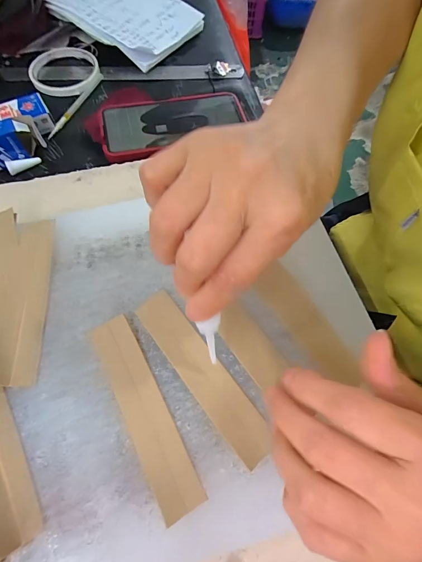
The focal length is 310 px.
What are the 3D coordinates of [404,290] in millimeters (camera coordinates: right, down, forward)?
(156, 7, 251)

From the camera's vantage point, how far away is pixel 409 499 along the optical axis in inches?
4.81

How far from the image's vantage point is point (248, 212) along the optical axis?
0.134 metres

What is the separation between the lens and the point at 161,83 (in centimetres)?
41.1

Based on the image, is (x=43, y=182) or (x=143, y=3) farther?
(x=143, y=3)

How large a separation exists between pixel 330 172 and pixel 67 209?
0.237 meters

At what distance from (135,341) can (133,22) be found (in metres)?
0.444

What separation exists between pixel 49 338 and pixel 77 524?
0.373 feet

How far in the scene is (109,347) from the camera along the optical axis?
8.57 inches

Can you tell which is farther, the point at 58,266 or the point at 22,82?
the point at 22,82

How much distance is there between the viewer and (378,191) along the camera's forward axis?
0.277 meters

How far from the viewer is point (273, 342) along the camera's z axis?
0.721 feet

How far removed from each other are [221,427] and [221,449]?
13 mm

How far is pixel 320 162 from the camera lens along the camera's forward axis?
0.154 meters

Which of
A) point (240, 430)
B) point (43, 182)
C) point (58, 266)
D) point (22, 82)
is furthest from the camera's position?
point (22, 82)

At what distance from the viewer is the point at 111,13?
419 millimetres

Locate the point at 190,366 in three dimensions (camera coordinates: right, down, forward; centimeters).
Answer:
(-1.4, 5.8, 21.2)

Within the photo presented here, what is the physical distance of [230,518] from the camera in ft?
0.587

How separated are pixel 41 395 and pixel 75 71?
423 millimetres

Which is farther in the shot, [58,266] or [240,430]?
[58,266]

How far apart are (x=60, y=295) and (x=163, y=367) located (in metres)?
0.097

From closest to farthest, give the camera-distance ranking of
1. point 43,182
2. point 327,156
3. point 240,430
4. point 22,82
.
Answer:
point 327,156 → point 240,430 → point 43,182 → point 22,82

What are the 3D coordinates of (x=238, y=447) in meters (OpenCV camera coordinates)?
(0.017, 0.103, 0.191)
